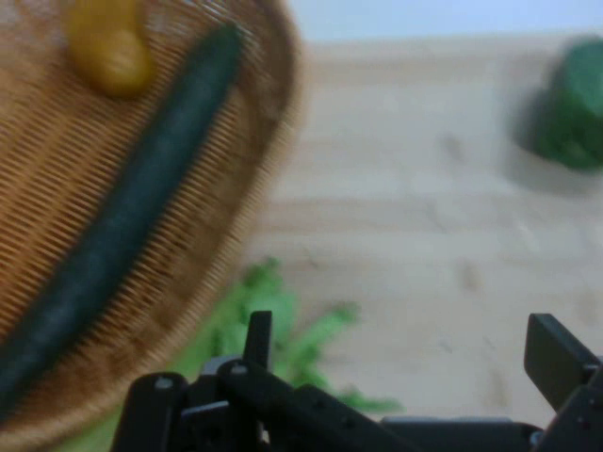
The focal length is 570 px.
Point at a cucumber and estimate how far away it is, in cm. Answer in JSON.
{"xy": [123, 227], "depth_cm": 33.9}
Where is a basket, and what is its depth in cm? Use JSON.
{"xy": [57, 141], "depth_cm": 40.9}
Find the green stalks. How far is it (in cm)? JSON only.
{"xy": [234, 328], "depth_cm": 36.1}
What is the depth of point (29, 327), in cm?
31.4
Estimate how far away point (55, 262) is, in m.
0.373
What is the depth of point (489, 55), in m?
0.468
